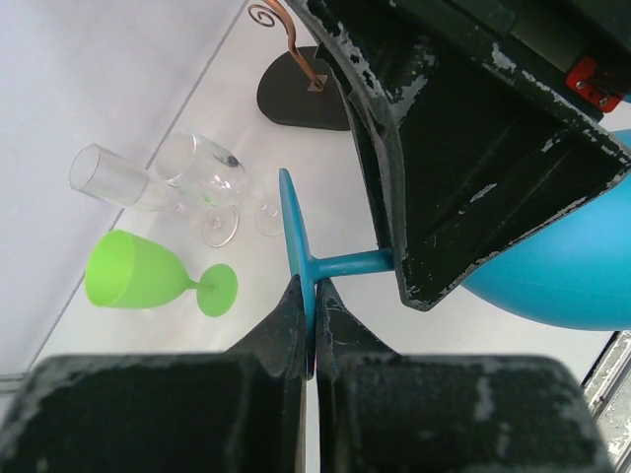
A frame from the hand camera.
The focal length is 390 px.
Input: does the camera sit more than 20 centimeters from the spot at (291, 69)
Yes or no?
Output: Yes
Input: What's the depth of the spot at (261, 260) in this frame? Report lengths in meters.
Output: 0.522 meters
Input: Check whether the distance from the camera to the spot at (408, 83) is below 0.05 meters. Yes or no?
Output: No
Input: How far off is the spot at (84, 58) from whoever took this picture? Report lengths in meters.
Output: 0.586 meters
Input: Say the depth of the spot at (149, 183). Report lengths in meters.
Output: 0.446 meters
